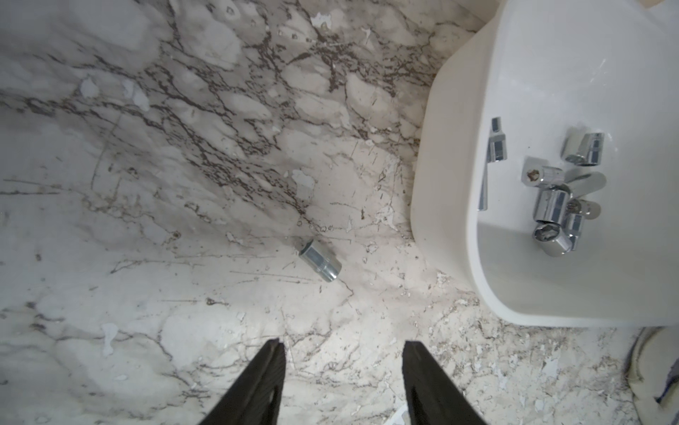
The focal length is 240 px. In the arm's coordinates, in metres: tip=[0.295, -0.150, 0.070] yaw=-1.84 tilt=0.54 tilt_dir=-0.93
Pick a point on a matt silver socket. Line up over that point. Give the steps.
Matt silver socket: at (319, 257)
Going straight down, the gripper lands at: (310, 296)
Offset right in the image ≈ 0.003 m
Offset up in the image ≈ 0.026 m
Image right, in the arm's axes = (cos(yaw), sin(yaw)) = (cos(-1.84), sin(-1.84)) = (-0.266, -0.964)
Image up, in the arm's axes = (-sin(yaw), cos(yaw)) = (0.964, -0.266)
Move = offset right × image right + offset up × image up = 0.003 × (-0.266, -0.964) + 0.026 × (0.964, -0.266) = (0.024, -0.010) m
Goal = tip + move = (0.295, -0.150) + (0.024, -0.010) = (0.319, -0.160) m
Distance to move = √(0.024² + (-0.010)²) = 0.026 m
Already lined up (within 0.02 m)? 0.026 ≥ 0.02, so no
